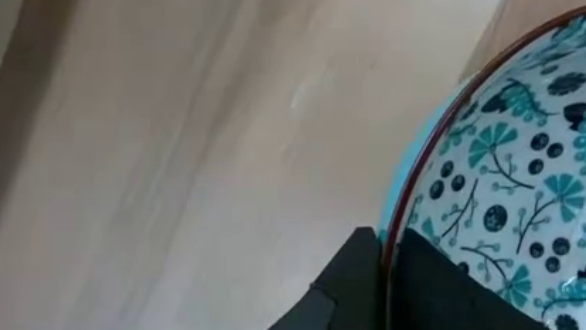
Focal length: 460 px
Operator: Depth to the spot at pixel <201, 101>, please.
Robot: 15.9 centimeters
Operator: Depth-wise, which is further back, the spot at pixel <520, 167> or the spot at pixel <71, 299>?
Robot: the spot at pixel <71, 299>
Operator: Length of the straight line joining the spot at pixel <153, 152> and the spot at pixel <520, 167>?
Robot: 12.0 centimeters
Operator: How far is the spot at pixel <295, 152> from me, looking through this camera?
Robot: 15.7 centimeters
